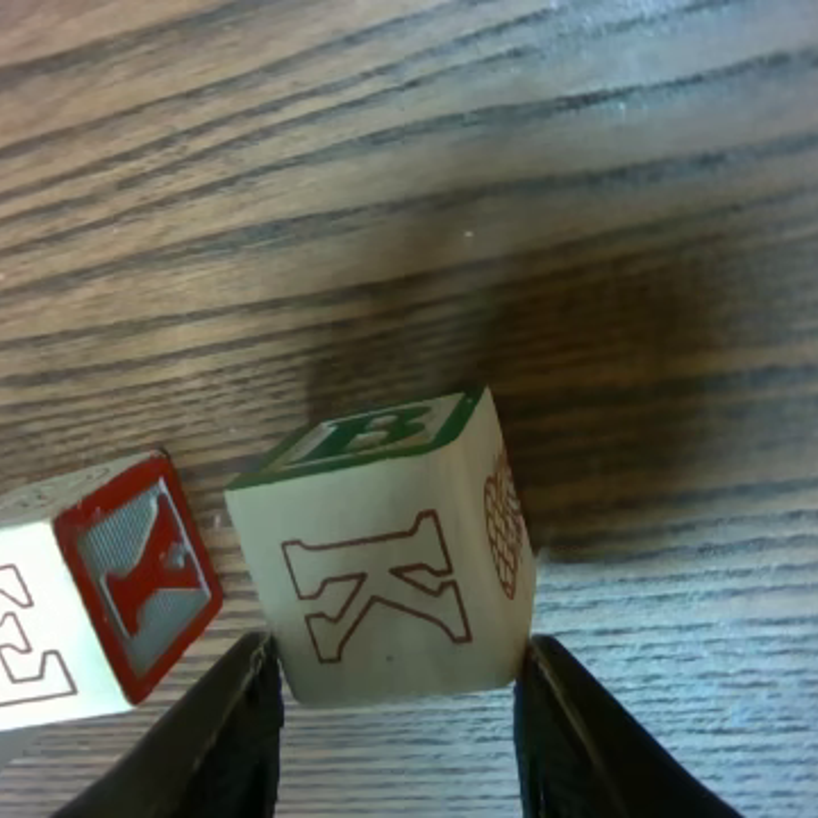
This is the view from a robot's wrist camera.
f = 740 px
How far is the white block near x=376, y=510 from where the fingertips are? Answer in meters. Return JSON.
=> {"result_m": 0.026}
